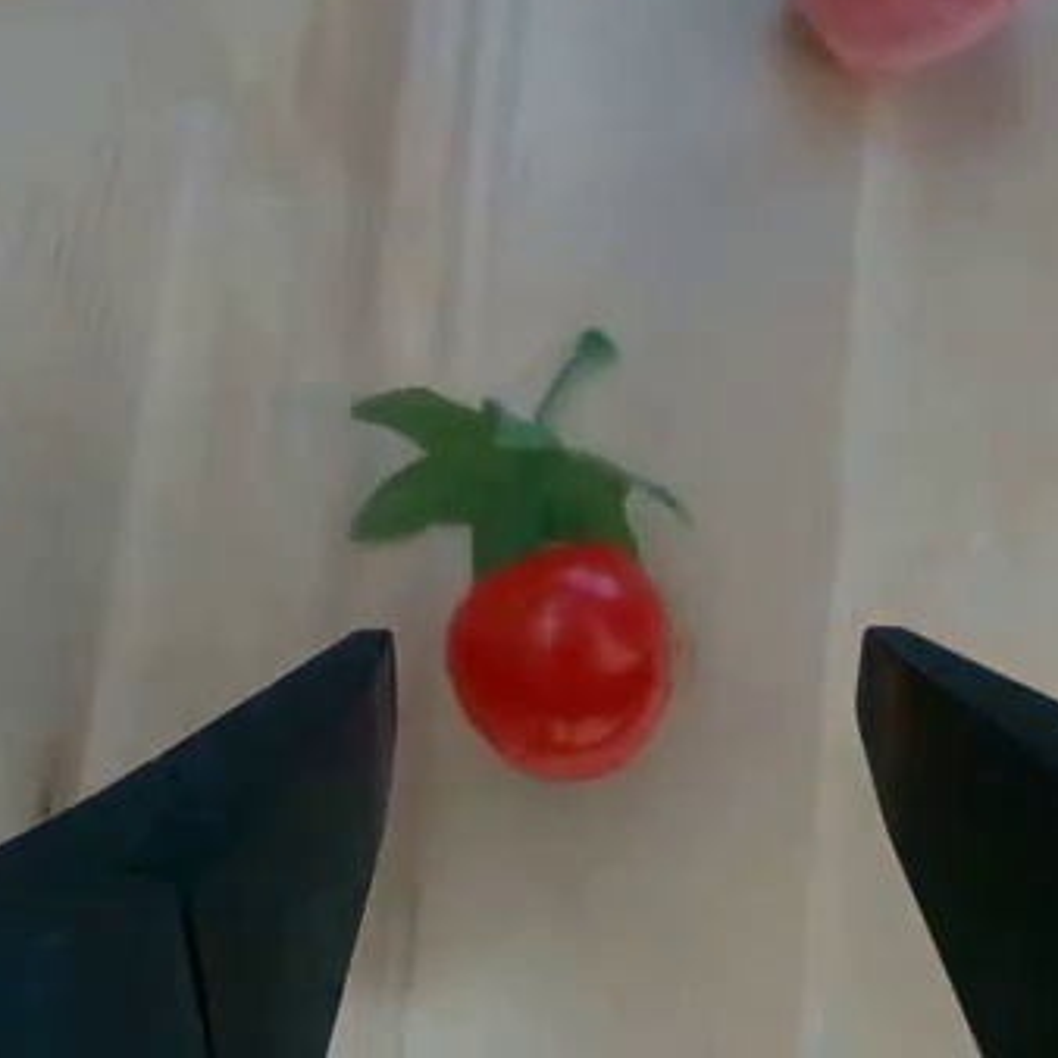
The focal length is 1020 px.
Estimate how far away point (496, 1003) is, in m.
0.122
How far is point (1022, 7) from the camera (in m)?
0.141
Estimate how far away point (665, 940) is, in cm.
12.3
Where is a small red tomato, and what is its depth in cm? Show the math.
Location: (558, 624)
Opposite edges: (558, 546), (558, 777)
Apparent span = 777 - 546 = 231 px
Actual span ≈ 2.6 cm
Depth = focal length * actual span / apparent span = 1020 * 2.6 / 231 = 11.5 cm
